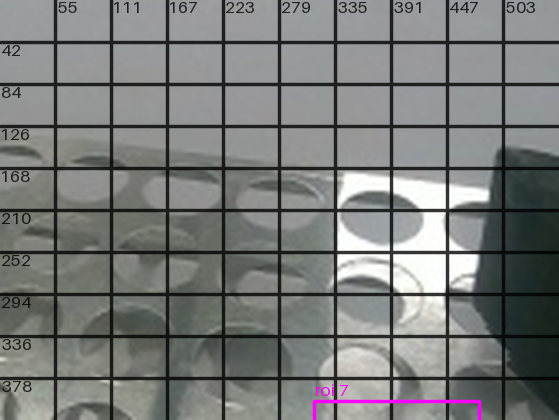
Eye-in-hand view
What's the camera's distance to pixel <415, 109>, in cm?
33.6cm
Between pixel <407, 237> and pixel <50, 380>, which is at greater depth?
pixel <407, 237>
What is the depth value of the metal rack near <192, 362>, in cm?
14.3cm
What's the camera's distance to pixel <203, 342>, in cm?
14.7cm
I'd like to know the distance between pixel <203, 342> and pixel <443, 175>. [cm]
17.9cm
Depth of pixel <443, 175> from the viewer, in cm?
30.4cm
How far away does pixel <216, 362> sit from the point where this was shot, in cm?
14.4cm
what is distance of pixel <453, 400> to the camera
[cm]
14.1cm
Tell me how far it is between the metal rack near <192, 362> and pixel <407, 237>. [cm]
6.0cm
